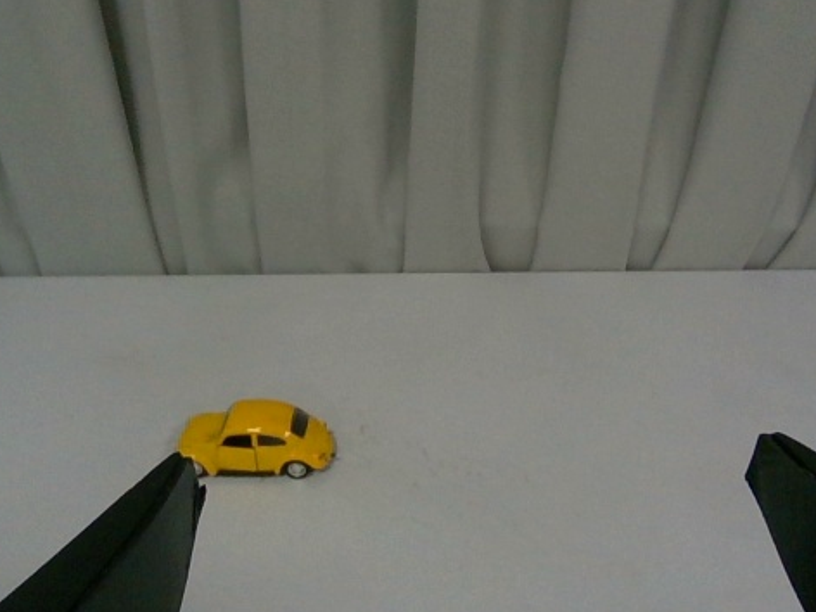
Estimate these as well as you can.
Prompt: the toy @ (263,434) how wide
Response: 4.6 centimeters

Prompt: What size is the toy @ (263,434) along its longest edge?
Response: 9.4 centimeters

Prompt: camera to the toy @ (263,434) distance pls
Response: 41.0 centimeters

